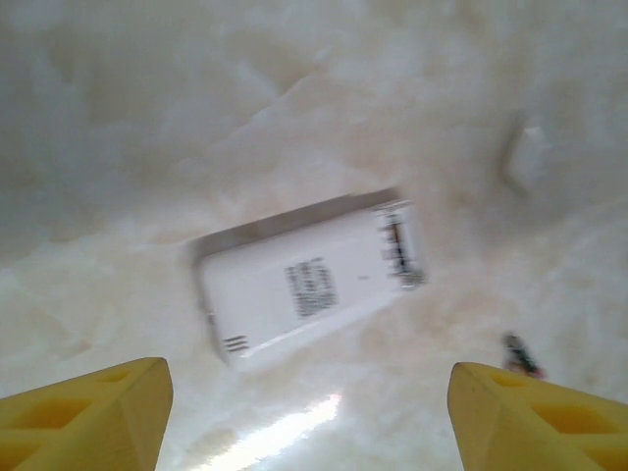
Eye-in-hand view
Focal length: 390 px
Depth reading at the remote seen at 309,280, in m? Digits only.

0.181

